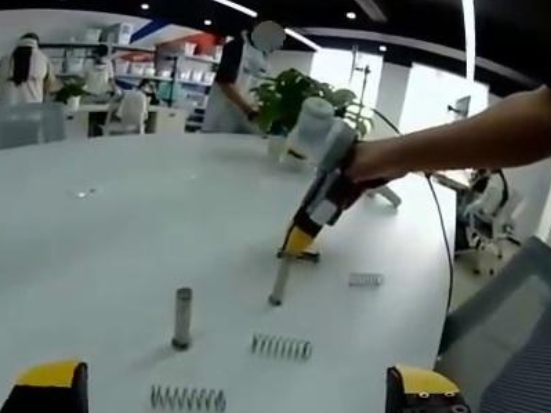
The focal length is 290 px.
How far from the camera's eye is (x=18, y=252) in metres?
0.250

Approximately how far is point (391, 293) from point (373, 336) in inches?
4.11

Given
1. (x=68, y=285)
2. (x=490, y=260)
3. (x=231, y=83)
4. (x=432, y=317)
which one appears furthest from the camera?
(x=490, y=260)

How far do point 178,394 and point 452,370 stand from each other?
0.304 meters

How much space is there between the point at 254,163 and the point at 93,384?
2.727ft

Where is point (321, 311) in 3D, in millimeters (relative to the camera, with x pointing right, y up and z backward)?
(51, -111, -297)

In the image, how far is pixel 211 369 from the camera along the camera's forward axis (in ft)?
0.642

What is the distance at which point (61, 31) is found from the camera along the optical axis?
10.566 ft

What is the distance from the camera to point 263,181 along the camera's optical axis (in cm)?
74.4

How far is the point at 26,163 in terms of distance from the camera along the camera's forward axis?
554 mm

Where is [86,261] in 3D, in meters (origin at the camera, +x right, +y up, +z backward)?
(-0.214, -0.059, -0.278)

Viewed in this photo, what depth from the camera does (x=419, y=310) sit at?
0.334 meters

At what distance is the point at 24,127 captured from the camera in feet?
2.436

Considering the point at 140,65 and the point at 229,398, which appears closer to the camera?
the point at 229,398

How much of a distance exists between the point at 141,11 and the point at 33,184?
17.680ft

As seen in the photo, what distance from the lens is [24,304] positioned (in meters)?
0.186

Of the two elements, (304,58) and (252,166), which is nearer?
(252,166)

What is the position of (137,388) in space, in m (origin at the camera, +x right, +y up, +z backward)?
(-0.095, -0.127, -0.159)

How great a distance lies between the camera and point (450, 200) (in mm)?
1223

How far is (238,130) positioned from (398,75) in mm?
4524

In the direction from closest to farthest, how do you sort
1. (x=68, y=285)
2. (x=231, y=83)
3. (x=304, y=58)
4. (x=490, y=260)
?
(x=68, y=285)
(x=231, y=83)
(x=490, y=260)
(x=304, y=58)

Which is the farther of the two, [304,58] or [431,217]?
[304,58]

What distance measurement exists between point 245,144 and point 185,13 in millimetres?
4969
